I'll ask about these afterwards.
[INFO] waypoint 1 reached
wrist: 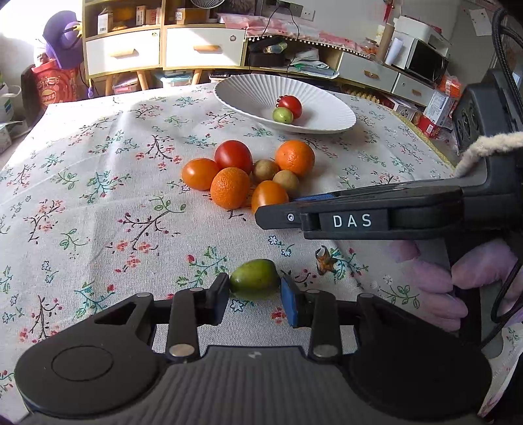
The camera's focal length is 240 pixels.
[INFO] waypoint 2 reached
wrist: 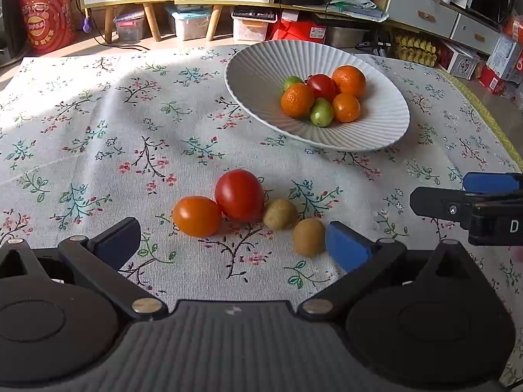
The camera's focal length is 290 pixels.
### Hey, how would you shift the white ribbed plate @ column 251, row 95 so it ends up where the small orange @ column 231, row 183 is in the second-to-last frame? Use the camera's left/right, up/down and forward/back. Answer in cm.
1.3cm left, 16.4cm down, 14.9cm back

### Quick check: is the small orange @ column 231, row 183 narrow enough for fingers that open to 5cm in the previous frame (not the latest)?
yes

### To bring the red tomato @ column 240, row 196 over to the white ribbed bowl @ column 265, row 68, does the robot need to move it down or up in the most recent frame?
up

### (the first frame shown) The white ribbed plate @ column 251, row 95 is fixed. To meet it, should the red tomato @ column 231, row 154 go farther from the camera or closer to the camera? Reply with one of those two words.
farther

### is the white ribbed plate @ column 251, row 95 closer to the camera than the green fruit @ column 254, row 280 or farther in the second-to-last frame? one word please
farther

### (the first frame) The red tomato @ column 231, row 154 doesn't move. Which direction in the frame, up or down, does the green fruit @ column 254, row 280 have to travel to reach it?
up

